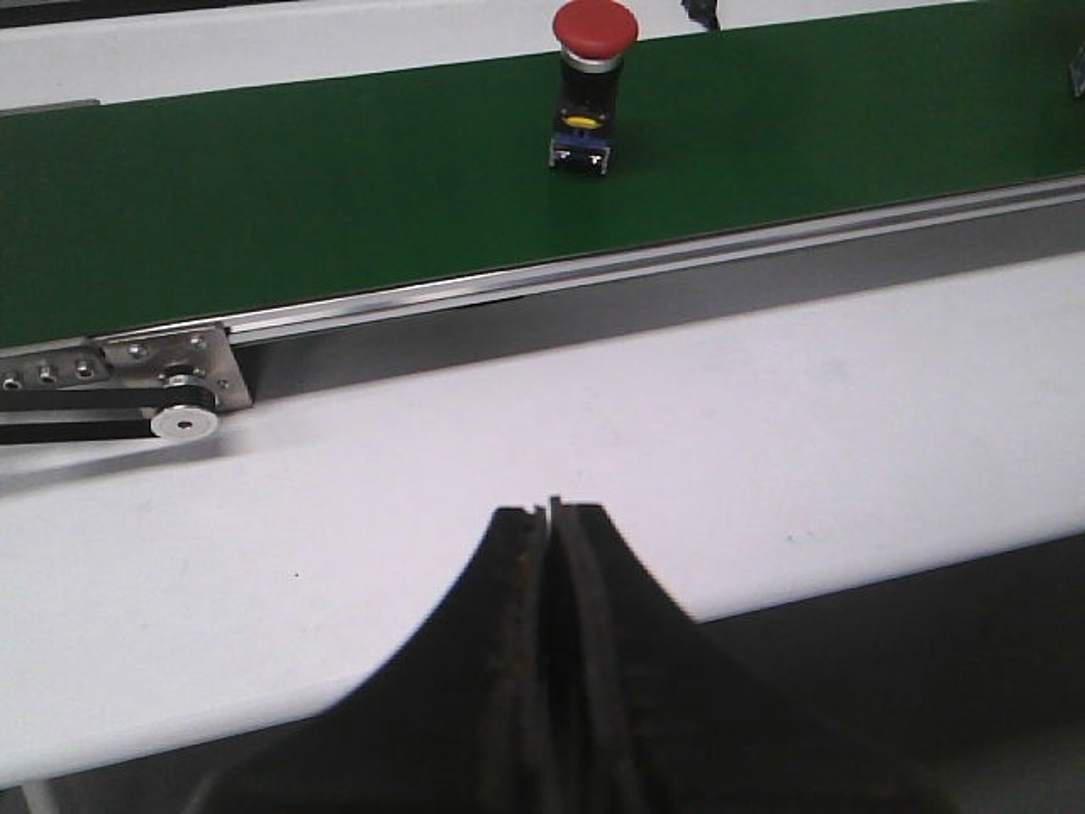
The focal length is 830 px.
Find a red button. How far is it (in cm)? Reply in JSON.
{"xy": [597, 29], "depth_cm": 35.1}
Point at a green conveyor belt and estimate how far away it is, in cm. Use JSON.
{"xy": [163, 211], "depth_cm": 39.2}
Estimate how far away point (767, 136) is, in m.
0.44
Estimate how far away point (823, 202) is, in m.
0.41
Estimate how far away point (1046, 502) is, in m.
0.41
